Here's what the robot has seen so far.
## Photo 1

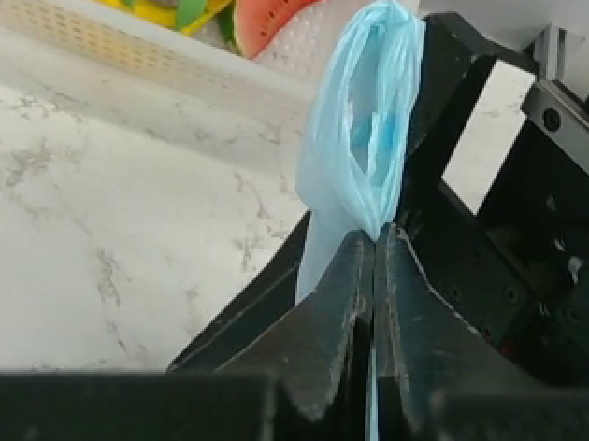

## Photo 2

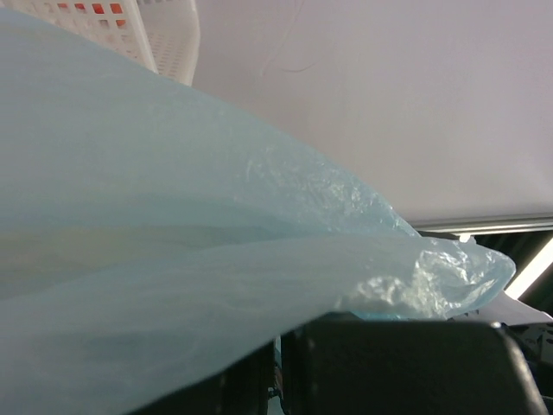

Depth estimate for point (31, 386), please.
~3.0 cm
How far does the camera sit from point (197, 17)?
~45.9 cm
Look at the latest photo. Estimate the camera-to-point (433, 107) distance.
~58.4 cm
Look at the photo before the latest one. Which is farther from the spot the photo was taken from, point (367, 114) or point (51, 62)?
point (51, 62)
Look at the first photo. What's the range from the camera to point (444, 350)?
~8.6 cm
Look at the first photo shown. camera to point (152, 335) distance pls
~49.4 cm
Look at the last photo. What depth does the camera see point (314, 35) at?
~49.3 cm
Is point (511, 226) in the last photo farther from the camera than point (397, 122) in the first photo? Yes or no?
yes
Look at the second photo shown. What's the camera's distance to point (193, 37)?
~44.4 cm
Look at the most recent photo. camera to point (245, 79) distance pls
~53.7 cm
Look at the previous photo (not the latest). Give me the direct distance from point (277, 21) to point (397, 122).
~47.2 cm
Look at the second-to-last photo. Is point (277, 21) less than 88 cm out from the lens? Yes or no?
yes
